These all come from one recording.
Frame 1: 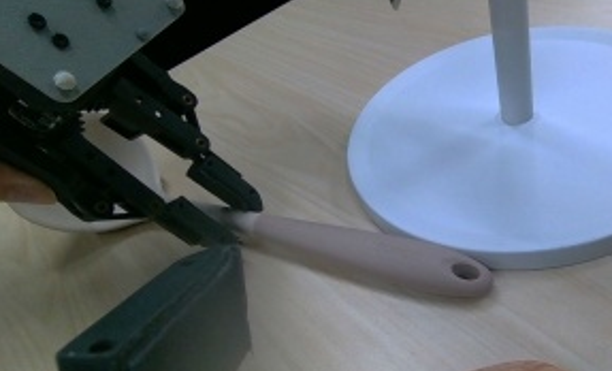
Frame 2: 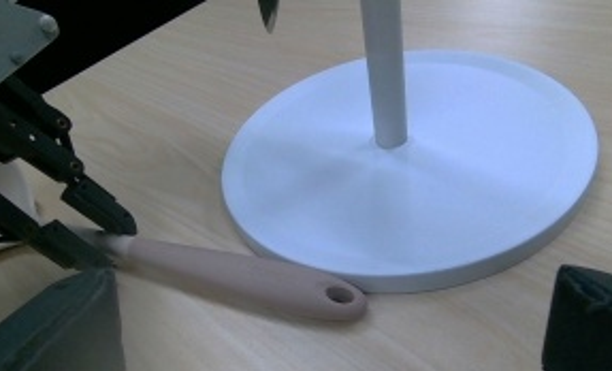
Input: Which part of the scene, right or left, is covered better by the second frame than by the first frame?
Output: right
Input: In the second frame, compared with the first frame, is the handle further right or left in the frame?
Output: left
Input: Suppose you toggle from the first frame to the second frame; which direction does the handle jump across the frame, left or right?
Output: left
